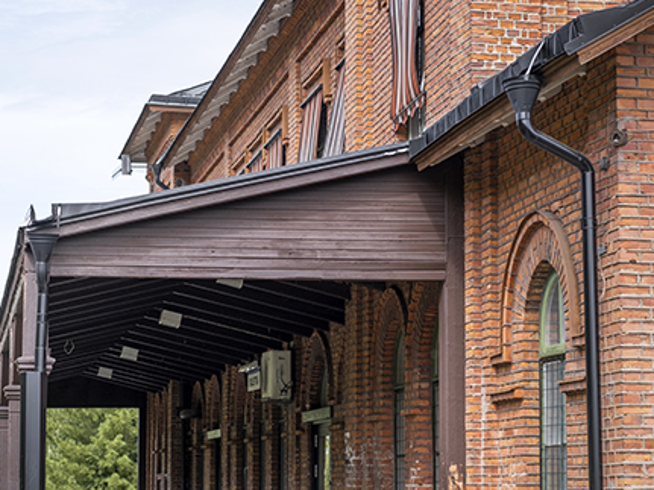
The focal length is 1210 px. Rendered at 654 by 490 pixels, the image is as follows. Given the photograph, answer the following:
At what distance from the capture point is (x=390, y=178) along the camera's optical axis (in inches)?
428

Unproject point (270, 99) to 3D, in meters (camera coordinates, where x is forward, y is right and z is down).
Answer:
(20.86, -0.97, -2.50)

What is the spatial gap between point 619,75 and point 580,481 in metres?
2.94

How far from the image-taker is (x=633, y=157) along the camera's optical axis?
8.41 m

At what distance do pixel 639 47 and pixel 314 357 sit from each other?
916cm

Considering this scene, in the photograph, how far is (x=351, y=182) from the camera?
10752 millimetres

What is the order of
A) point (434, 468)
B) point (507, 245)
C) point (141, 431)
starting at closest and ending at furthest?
point (507, 245) < point (434, 468) < point (141, 431)

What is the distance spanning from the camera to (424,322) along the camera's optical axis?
12568 mm

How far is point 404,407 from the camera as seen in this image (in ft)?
43.0

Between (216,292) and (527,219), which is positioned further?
(216,292)

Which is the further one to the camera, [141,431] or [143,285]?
[141,431]

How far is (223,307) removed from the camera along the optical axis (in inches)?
646

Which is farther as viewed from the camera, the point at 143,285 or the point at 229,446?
the point at 229,446

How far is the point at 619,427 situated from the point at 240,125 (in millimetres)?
16053

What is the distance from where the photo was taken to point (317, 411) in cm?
1624

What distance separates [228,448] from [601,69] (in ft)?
49.8

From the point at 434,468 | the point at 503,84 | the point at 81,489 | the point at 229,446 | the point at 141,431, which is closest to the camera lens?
the point at 503,84

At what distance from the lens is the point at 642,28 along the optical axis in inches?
314

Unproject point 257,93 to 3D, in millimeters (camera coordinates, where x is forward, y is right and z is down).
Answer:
(21922, -1264, -2737)

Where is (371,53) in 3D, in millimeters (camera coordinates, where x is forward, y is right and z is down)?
(14330, 512, -2241)

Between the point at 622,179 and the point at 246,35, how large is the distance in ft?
39.5

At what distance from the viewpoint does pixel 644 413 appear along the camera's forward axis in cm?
816

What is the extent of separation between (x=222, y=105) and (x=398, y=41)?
1161cm
